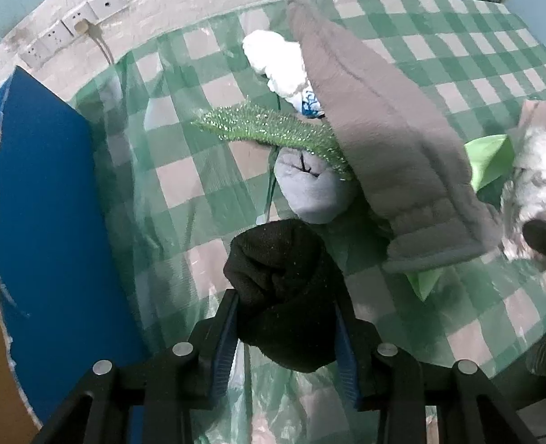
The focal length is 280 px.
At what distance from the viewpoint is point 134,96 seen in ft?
0.691

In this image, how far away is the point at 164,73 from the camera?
0.708ft

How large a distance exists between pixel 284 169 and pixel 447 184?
9.1 centimetres

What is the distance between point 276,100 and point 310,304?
0.576 ft

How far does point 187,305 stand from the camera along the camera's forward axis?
170 millimetres

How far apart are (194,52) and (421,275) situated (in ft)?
0.885

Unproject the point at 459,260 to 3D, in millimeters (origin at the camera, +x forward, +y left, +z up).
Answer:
(104, -85, -17)

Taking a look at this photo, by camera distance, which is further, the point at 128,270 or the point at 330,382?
the point at 128,270

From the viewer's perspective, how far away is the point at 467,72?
0.216 meters

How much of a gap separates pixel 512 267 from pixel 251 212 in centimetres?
21.8

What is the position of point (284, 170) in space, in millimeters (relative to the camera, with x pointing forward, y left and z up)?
(160, -7, 30)

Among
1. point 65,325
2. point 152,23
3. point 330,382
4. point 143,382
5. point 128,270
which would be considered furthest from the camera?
point 152,23

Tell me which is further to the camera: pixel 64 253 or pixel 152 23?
pixel 152 23

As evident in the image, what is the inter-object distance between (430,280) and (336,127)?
0.121 meters

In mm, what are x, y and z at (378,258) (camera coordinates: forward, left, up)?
(183, -74, -25)

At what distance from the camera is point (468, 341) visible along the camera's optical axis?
148mm

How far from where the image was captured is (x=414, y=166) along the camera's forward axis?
0.395ft

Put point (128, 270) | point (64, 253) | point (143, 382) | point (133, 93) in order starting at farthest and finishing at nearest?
point (133, 93), point (128, 270), point (64, 253), point (143, 382)

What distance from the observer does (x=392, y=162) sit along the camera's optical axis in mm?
125

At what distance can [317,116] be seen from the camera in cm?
20.6

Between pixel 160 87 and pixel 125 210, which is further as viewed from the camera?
pixel 160 87

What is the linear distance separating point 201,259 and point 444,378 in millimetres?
156

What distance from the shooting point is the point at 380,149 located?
12.7cm
